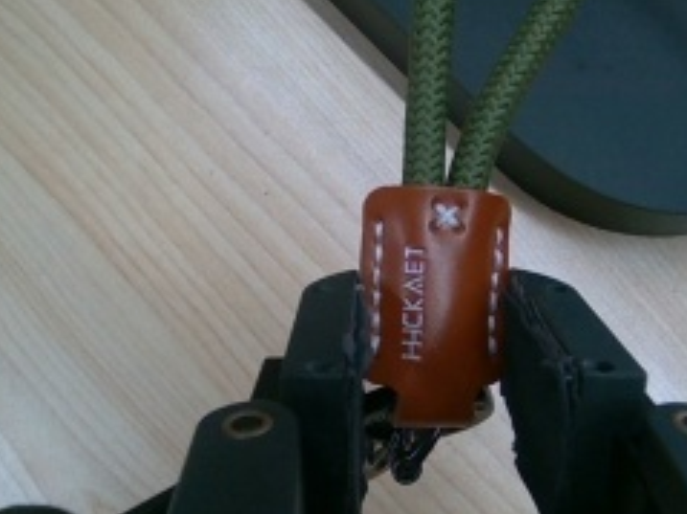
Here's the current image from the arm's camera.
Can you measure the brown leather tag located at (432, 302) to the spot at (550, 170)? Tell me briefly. Around 13 centimeters, point to point.
